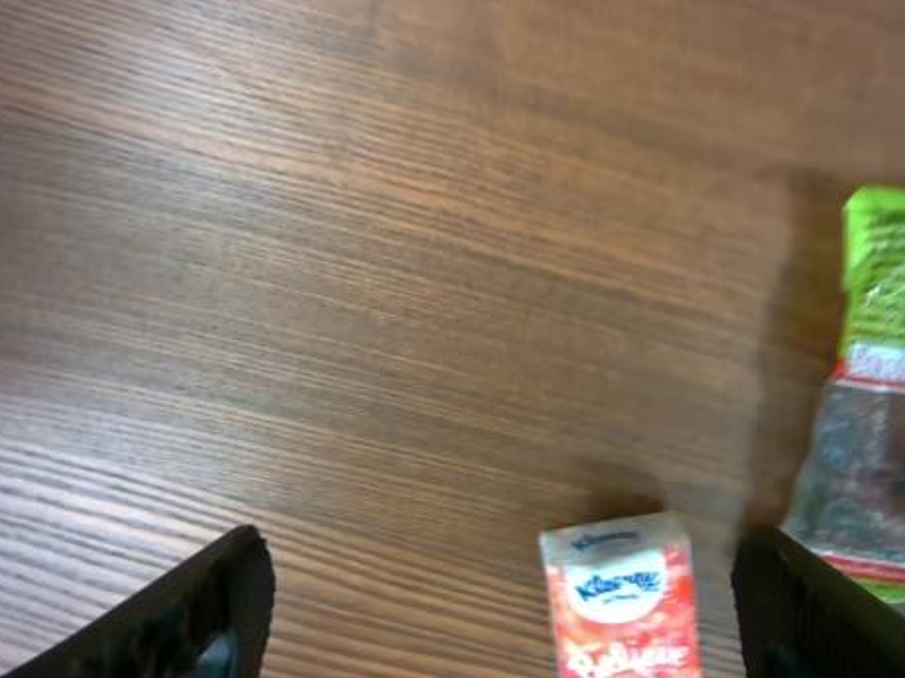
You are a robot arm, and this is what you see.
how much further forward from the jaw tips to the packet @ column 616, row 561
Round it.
10 cm
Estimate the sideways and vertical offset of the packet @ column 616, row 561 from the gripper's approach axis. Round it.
4 cm right, 10 cm down
